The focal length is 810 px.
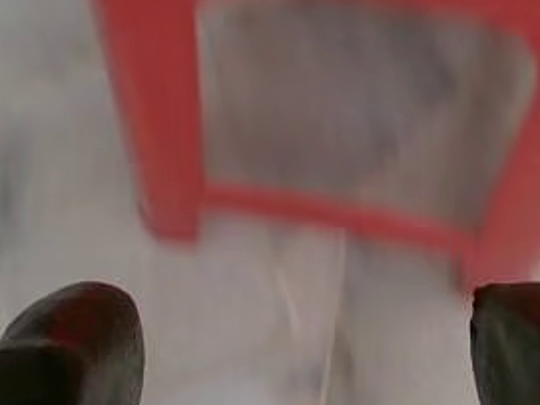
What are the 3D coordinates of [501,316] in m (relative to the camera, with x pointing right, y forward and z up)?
(0.027, 0.093, -0.013)

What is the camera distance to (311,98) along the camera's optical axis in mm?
760

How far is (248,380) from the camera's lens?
66.5cm

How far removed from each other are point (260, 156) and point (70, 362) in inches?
26.19

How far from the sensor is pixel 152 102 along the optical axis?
1.486 ft

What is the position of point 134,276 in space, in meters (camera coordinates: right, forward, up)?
(-0.116, 0.694, -0.063)

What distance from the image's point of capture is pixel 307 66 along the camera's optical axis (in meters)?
0.77

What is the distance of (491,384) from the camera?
98 millimetres

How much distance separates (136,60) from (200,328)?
0.32m

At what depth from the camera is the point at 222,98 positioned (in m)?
0.76

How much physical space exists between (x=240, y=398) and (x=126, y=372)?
1.925ft

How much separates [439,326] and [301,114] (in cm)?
23.1

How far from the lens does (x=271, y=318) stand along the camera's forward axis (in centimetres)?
68.0

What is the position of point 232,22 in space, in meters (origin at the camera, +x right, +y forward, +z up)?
(-0.036, 0.793, 0.173)

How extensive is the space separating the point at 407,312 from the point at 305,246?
0.10m

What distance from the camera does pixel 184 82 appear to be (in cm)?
43.0

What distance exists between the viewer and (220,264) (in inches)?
27.40

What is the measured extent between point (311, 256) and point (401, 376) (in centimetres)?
12.6
